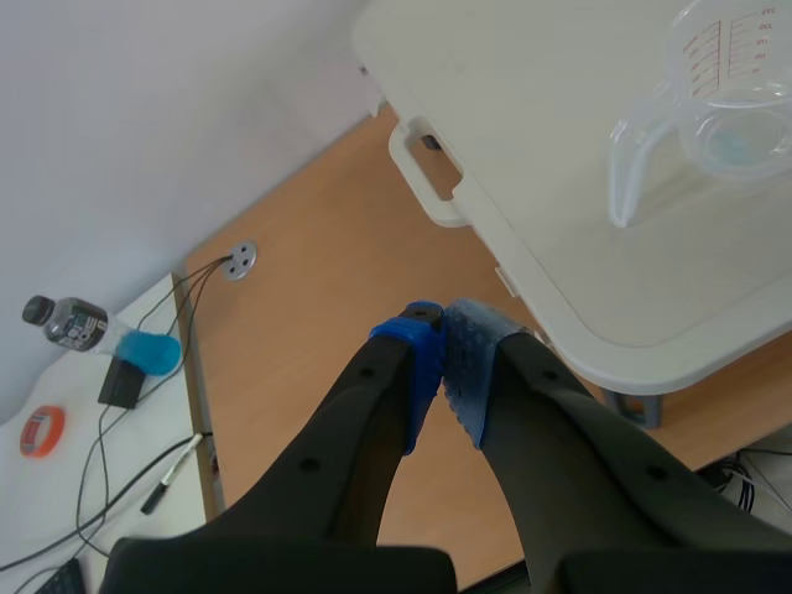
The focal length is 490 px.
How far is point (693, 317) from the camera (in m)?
0.285
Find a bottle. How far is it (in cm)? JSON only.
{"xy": [81, 327], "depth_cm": 66.0}
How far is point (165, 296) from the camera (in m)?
0.877
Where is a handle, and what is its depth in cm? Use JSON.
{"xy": [441, 210], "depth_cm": 41.4}
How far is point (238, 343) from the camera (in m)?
0.756
